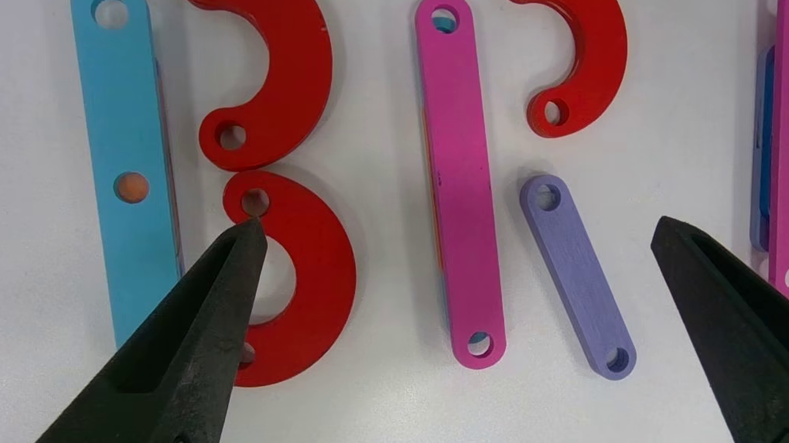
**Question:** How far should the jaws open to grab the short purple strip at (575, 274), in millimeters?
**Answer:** ~20 mm

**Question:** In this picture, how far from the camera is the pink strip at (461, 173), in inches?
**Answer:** ~7.0 in

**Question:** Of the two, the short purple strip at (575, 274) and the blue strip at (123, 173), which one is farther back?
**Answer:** the short purple strip

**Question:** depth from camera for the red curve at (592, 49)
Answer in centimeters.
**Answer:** ~18.6 cm

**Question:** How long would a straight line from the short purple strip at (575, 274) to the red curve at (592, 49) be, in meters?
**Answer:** ~0.084 m

